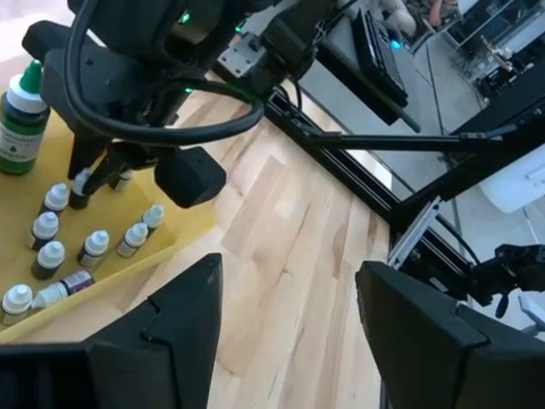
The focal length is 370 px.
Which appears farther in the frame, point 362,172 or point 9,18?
point 362,172

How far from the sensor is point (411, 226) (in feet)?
2.180

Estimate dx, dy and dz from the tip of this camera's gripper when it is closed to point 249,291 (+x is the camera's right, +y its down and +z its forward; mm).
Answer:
(-34, 80, 315)

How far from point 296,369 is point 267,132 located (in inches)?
14.98

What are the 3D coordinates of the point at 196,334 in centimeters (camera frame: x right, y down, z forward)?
(-1.5, 2.6, 7.3)

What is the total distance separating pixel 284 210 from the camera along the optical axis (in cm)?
54.3

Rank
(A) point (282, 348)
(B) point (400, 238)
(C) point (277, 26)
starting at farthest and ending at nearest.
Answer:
(B) point (400, 238) > (C) point (277, 26) > (A) point (282, 348)

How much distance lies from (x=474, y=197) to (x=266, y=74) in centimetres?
383.1

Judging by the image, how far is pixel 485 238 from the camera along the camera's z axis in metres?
3.412

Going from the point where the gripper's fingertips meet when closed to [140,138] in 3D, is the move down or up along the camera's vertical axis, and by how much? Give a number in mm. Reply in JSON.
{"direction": "up", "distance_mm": 53}

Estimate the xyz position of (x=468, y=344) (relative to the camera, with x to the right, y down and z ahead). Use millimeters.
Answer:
(32, 23, 61)

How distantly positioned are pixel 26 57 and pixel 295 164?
0.402 meters

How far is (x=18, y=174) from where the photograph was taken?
330mm

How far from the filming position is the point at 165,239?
15.34 inches

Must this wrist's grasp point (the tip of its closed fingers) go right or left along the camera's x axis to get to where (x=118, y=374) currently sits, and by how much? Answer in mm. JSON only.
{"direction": "left", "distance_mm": 24}

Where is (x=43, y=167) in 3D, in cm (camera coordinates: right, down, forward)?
(-22.3, -3.6, 34.9)

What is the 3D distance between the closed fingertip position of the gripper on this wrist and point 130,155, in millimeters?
223

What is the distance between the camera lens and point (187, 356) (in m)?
0.067

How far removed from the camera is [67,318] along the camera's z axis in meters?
0.294

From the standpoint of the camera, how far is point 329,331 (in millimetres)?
469

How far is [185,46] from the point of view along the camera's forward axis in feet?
0.709

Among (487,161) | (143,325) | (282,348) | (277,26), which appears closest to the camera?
(143,325)

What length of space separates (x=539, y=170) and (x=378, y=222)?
12.559ft

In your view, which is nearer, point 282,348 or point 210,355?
point 210,355

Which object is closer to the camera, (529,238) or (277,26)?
(277,26)

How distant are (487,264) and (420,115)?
446 millimetres

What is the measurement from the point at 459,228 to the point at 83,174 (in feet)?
11.020
